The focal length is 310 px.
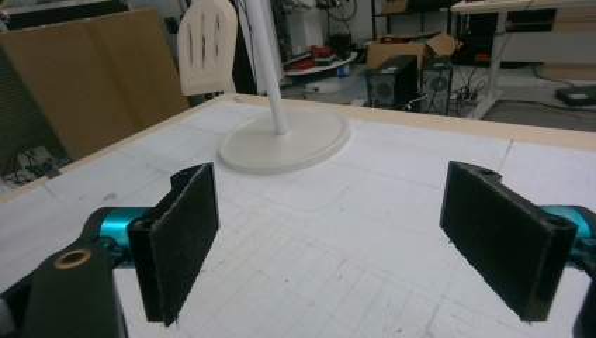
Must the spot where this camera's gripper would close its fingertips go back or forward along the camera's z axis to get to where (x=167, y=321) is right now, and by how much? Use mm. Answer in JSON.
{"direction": "back", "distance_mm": 44}

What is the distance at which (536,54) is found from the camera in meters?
1.561

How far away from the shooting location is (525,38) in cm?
155.5

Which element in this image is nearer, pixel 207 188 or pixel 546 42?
pixel 207 188

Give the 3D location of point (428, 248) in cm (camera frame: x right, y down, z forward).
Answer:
(11.0, 6.7, 25.7)

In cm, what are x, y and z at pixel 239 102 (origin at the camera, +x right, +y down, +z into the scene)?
(-14.0, -16.1, 74.0)

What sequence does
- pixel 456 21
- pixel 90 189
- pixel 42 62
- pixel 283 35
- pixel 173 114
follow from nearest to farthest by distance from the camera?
pixel 90 189 < pixel 42 62 < pixel 173 114 < pixel 456 21 < pixel 283 35

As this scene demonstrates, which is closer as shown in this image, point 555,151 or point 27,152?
point 555,151

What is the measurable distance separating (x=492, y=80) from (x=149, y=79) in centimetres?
202.7

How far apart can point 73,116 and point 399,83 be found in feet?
5.826

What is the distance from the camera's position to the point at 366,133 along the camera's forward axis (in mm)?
457

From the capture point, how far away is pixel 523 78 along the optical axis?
2.117 metres

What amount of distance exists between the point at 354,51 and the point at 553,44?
1.978 m

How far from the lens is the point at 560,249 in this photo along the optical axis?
0.061m

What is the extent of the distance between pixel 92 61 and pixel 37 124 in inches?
33.71

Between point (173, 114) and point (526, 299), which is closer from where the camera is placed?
point (526, 299)

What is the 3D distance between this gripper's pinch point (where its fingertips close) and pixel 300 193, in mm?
245

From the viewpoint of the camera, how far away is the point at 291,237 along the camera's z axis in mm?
297

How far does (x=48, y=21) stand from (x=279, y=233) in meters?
2.086

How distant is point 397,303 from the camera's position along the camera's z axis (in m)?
0.220

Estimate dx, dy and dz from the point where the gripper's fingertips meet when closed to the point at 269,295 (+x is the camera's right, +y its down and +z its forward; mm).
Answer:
(-32, 95, 133)

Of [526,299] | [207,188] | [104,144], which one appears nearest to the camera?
[526,299]

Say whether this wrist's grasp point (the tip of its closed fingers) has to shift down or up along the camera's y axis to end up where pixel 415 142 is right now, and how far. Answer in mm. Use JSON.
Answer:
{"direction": "up", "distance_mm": 41}

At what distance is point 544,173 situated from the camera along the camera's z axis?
1.011ft

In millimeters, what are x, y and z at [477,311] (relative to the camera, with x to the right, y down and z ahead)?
(121, 97, 205)

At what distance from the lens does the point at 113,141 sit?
5.870 feet

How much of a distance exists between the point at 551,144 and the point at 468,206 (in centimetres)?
36.0
